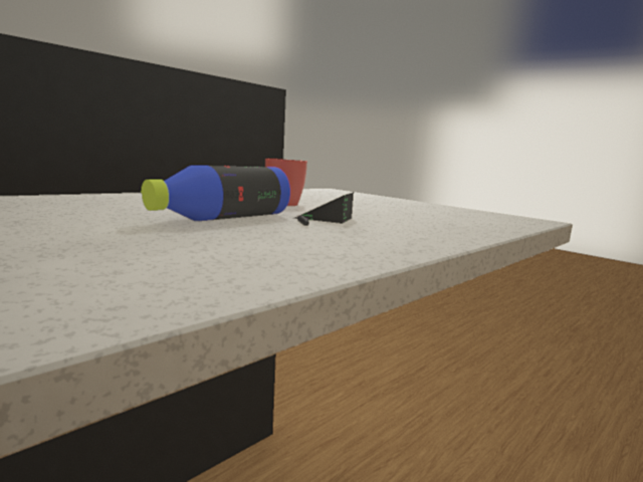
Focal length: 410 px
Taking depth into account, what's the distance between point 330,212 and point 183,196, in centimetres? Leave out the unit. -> 16.4
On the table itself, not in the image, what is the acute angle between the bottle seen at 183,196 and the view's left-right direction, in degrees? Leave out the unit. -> 48
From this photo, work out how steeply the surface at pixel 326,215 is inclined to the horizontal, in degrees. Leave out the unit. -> 90
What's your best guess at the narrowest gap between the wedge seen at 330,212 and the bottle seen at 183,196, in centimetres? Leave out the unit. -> 1.5
